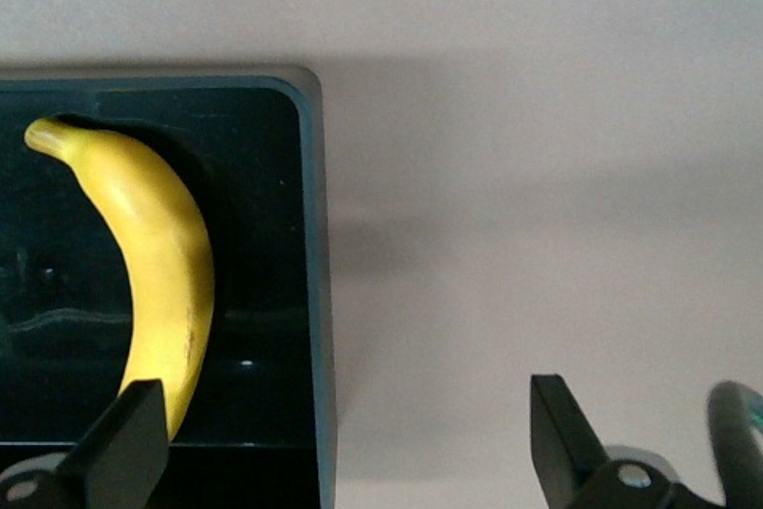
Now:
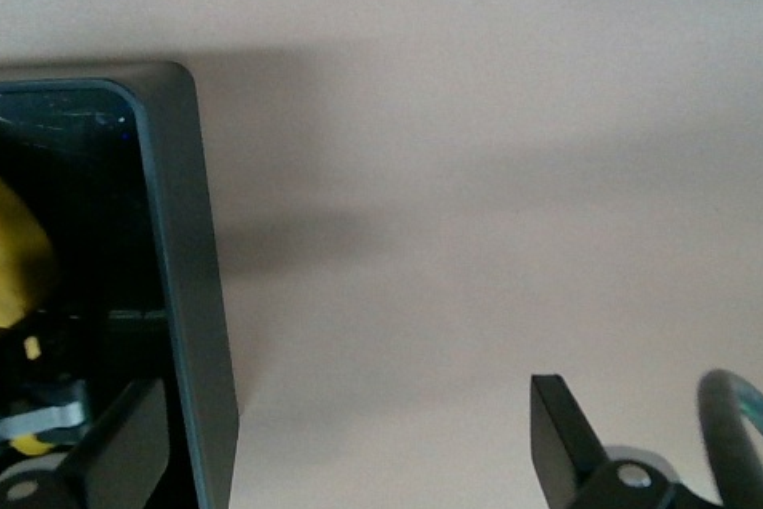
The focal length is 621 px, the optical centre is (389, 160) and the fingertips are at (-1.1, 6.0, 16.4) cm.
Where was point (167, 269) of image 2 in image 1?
[308, 267]
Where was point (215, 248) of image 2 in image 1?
[327, 251]
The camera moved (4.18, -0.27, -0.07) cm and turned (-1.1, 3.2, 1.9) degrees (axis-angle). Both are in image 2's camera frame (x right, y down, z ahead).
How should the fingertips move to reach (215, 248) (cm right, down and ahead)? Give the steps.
Same point in image 1: (327, 251)
Lens distortion: small
Without the rotation = (327, 251) rotated by (1.1, -3.2, -1.9) degrees = (295, 242)
Shift in x = 295 - 215 = 80 px
Pixels from centre = 295 - 389 = -94 px
Depth = (focal length * move right - pixels from centre * move ahead) / shift = (621 * 4.18 - (-94) * (-0.07)) / 80 = (2595.78 - 6.58) / 80 = 2589.2 / 80 = 32.4 cm
Right of the camera = (x - centre x) * depth / focal length = (215 - 389) * 32.4 / 621 = -9.1 cm
Down from the camera = (y - centre y) * depth / focal length = (248 - 160) * 32.4 / 621 = 4.6 cm
From the fingertips = (right, down, depth) - fingertips = (-9.1, 4.6, 32.4) - (-1.1, 6.0, 16.4) = (-8.0, -1.4, 16.0) cm
Between the fingers? no
